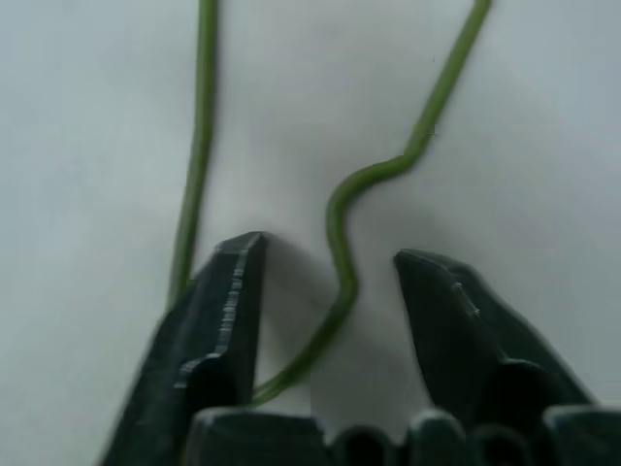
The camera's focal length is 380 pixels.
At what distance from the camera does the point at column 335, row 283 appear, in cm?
10.0 cm
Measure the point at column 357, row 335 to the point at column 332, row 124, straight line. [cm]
5.6 cm
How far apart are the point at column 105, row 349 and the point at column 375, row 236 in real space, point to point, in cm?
7.4 cm
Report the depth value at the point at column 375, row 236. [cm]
10.2 cm
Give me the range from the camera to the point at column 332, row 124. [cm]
10.3 cm
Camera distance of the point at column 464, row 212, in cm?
10.5 cm
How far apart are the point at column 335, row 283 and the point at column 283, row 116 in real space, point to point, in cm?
4.6 cm
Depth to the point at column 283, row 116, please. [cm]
10.2 cm
